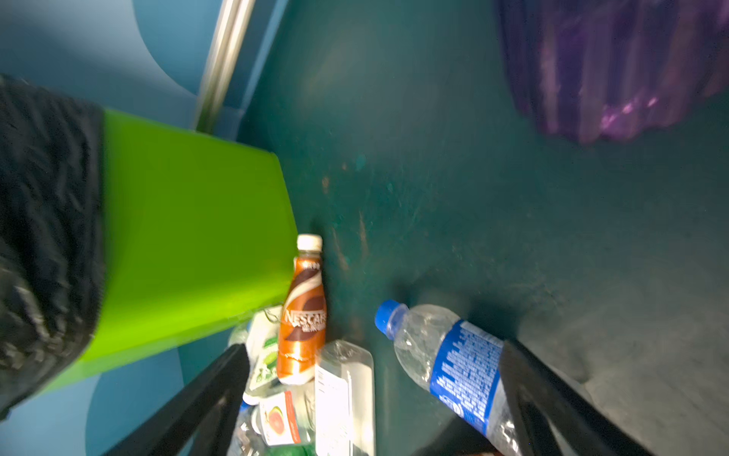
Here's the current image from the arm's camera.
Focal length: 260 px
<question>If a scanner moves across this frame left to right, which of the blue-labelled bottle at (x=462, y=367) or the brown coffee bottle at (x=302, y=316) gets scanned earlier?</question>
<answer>the brown coffee bottle</answer>
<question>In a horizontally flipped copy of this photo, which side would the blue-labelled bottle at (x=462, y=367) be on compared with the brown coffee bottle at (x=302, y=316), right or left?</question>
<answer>left</answer>
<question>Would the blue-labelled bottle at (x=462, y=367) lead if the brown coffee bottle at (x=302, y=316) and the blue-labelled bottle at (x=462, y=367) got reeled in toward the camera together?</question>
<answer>yes</answer>
